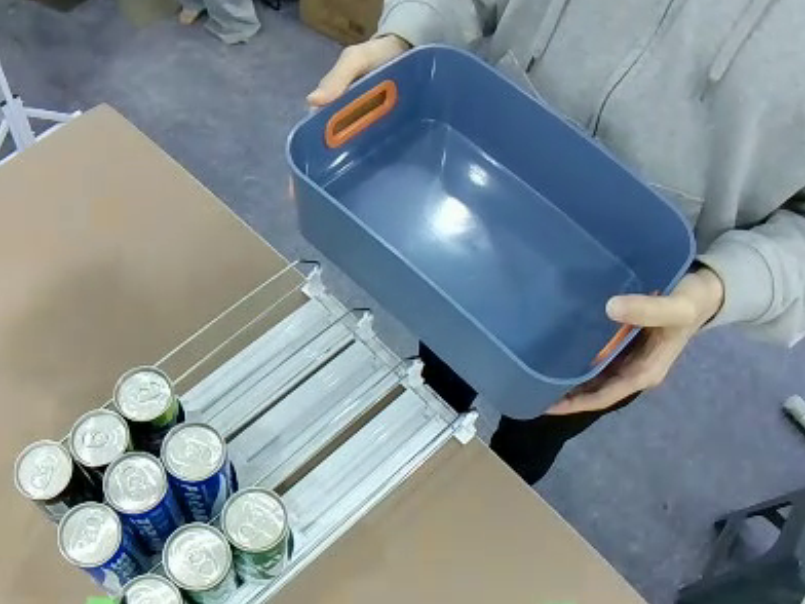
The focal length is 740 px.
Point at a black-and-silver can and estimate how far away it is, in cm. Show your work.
Location: (200, 559)
Opposite edges: (180, 584), (226, 544)
Span in the image = √((226 − 180)² + (584 − 544)²) = 61 px
Actual span ≈ 4.7 cm
Distance = focal length × actual span ÷ span in the image = 740 × 4.7 ÷ 61 = 57.0 cm
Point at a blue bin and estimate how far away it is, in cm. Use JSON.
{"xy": [487, 220], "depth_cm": 60.3}
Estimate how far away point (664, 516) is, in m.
1.66
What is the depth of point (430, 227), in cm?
60.1
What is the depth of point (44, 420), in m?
0.74
